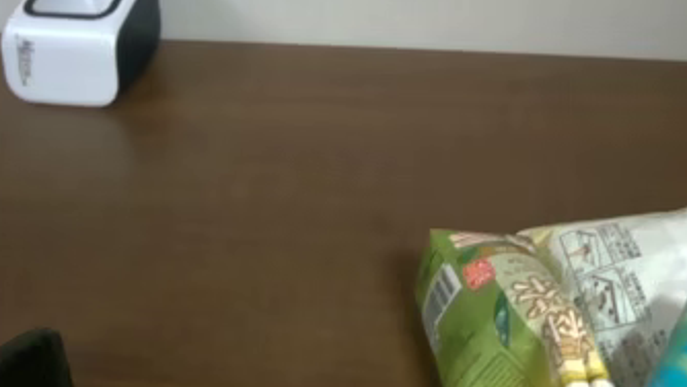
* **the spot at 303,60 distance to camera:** 595 mm.
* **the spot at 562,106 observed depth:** 522 mm.
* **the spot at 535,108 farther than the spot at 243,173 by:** 72 mm.
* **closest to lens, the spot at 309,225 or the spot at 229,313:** The spot at 229,313.
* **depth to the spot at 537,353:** 253 mm.
